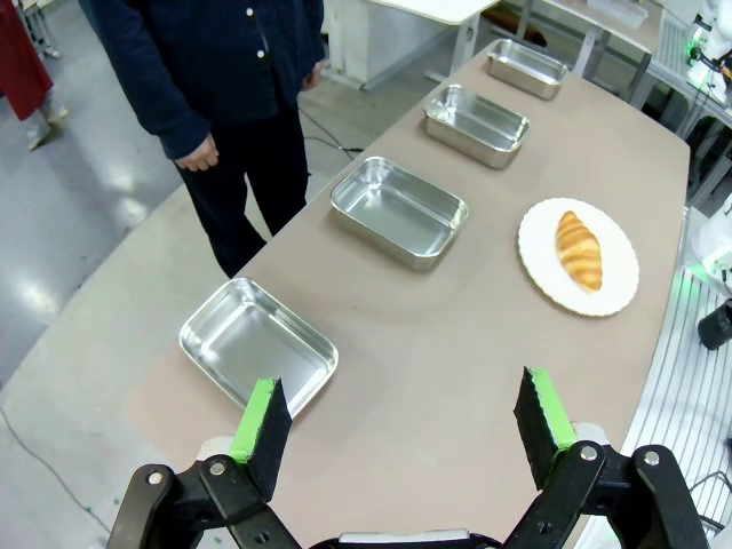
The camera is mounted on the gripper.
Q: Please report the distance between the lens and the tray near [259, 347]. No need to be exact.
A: around 52 centimetres
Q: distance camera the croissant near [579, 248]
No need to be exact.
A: around 59 centimetres
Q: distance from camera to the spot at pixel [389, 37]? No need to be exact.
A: around 207 centimetres
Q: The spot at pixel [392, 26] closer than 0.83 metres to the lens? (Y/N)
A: N
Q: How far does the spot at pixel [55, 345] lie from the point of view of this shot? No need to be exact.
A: around 145 centimetres
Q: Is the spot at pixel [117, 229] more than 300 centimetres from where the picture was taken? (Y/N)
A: N
